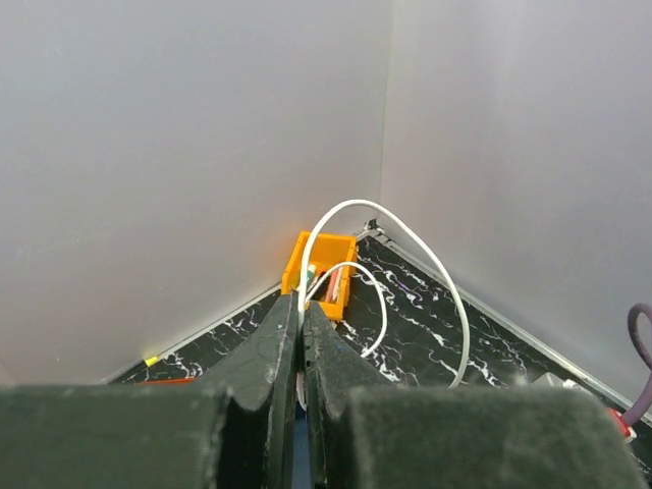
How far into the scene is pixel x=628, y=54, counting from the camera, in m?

0.526m.

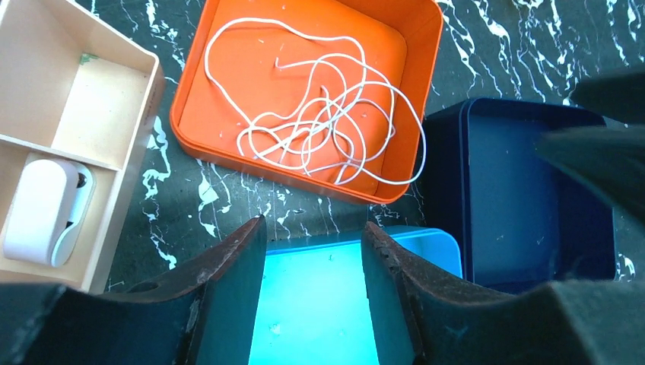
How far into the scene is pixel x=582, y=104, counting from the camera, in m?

0.177m.

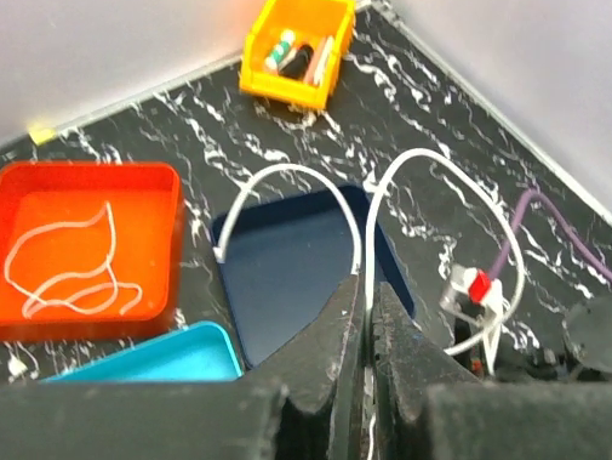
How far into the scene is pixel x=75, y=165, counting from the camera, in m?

0.618m.

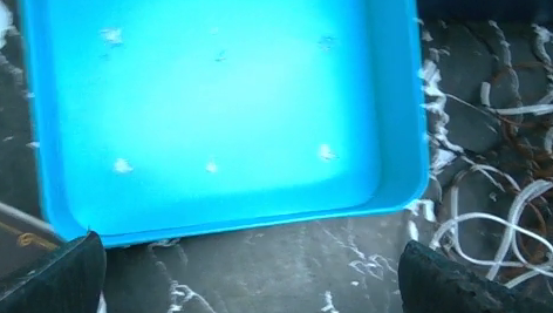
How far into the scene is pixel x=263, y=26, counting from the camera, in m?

0.296m.

